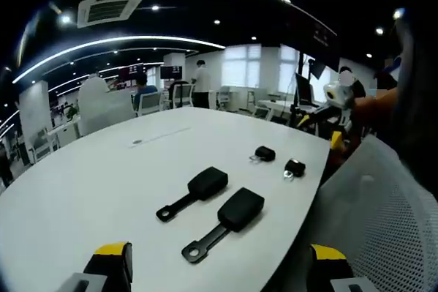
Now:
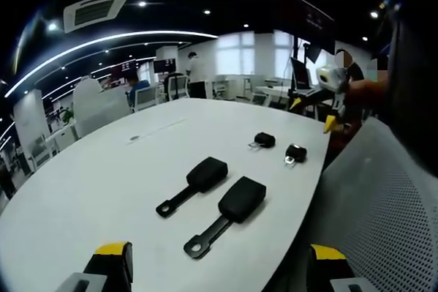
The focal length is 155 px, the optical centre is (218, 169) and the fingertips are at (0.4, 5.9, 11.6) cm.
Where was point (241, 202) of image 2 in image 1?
[239, 212]
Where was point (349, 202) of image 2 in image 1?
[344, 218]
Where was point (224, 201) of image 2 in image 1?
[223, 210]
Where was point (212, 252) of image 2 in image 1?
[209, 258]
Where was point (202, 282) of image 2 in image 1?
[199, 286]
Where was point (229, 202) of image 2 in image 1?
[227, 211]
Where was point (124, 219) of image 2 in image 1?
[124, 220]
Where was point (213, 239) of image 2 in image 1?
[211, 246]
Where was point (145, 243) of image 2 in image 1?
[145, 245]
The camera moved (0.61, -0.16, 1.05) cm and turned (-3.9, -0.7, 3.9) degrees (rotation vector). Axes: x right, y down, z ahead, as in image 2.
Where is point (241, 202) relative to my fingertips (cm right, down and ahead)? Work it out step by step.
Same point in image 1: (239, 212)
Lens distortion: small
Without the rotation = (239, 212) rotated by (3.9, 0.7, -3.9) degrees = (243, 199)
Parallax in y = 199 - 202 = -3 px, too small to triangulate
Estimated depth ~ 22.4 cm
Right of the camera = (x - centre x) * depth / focal length = (241 - 218) * 22.4 / 155 = 3.3 cm
Down from the camera = (y - centre y) * depth / focal length = (202 - 169) * 22.4 / 155 = 4.8 cm
From the fingertips = (right, down, depth) - fingertips = (3.3, 4.8, 22.4) - (0.4, 5.9, 11.6) = (2.9, -1.1, 10.8) cm
Is that point where the fingertips would close? no
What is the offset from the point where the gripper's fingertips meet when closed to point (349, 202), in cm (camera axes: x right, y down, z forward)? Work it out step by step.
Same point in image 1: (344, 218)
Lens distortion: too large to triangulate
Estimated depth ~ 16.7 cm
Right of the camera ~ 19.8 cm
Down from the camera ~ 4.9 cm
From the fingertips = (right, down, depth) - fingertips = (19.8, 4.9, 16.7) - (0.4, 5.9, 11.6) = (19.4, -1.0, 5.1) cm
Is that point where the fingertips would close? no
